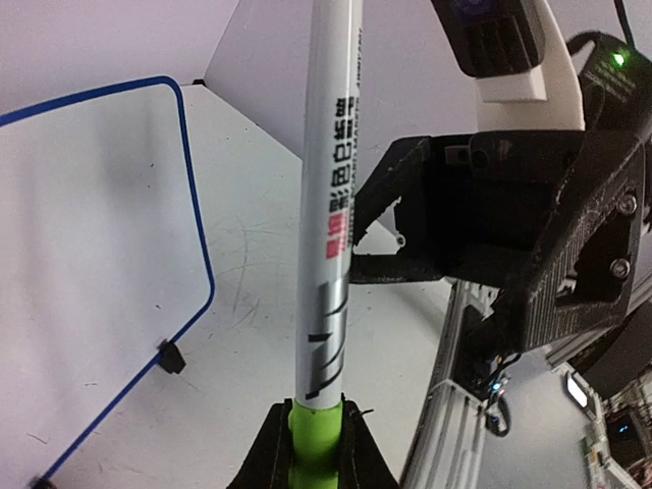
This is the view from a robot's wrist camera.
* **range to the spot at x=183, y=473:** 0.221 metres.
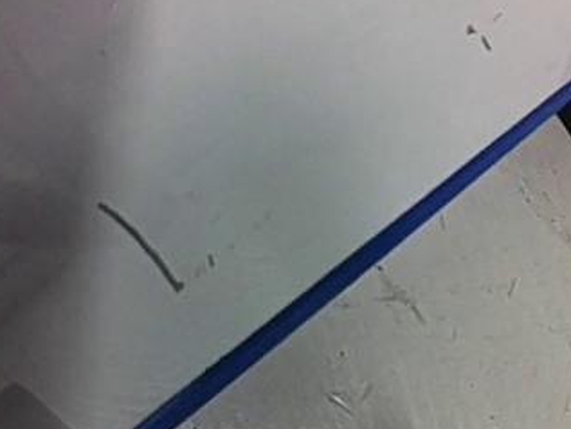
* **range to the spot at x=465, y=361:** 0.131 metres.
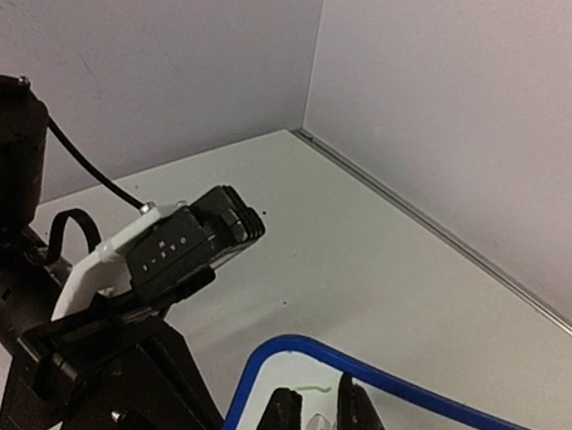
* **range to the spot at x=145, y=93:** 0.522 metres.
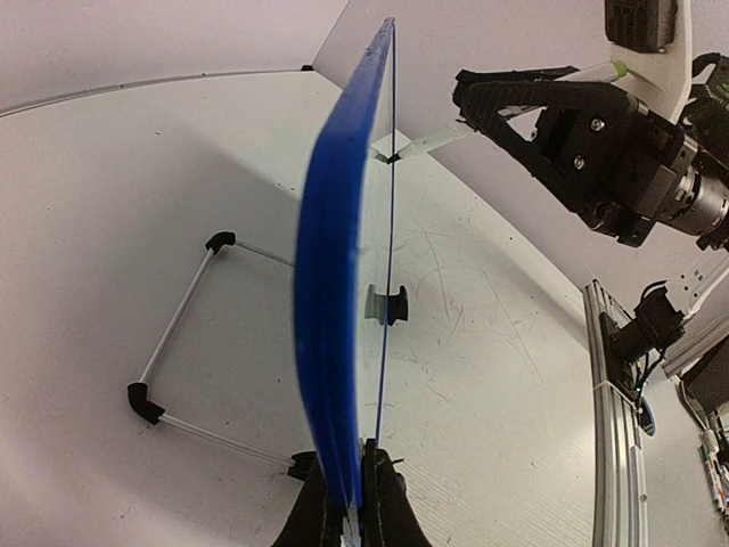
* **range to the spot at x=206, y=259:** 0.285 metres.
